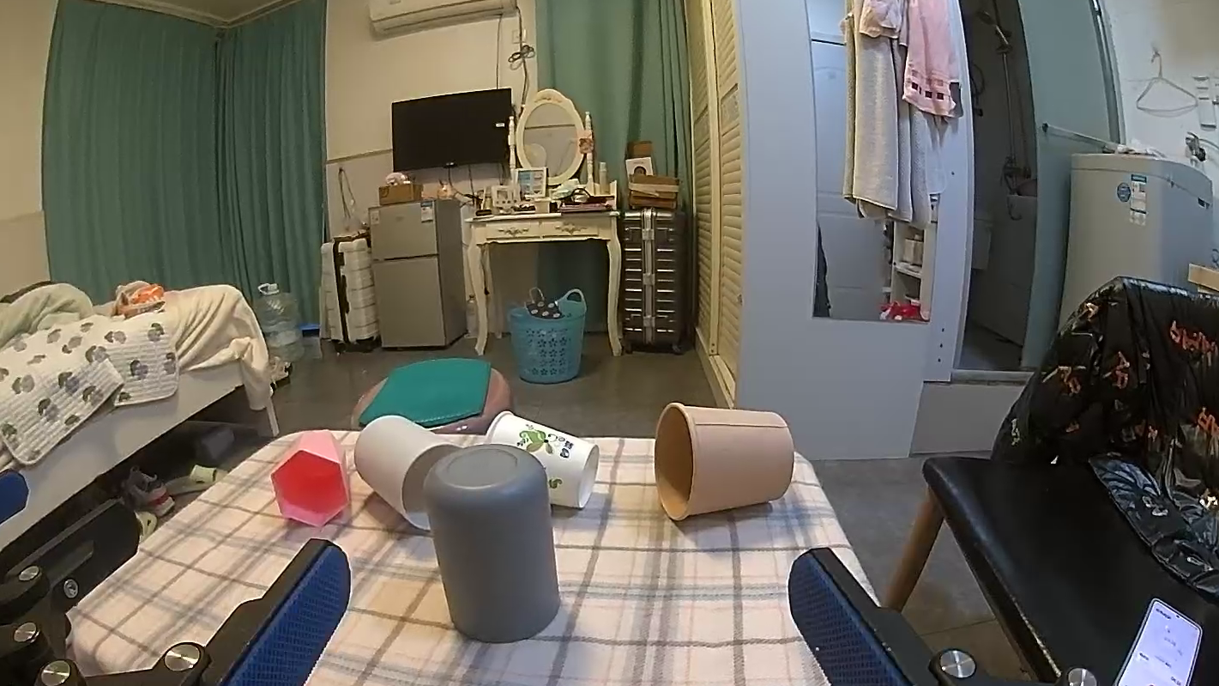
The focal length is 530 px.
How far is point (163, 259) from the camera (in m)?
2.609
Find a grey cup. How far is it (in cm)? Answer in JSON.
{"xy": [488, 492], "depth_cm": 26.3}
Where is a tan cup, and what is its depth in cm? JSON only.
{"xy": [712, 458], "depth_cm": 36.4}
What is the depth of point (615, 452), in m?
0.515
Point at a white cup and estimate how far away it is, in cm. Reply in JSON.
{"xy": [398, 453], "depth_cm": 39.1}
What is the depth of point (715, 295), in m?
2.143
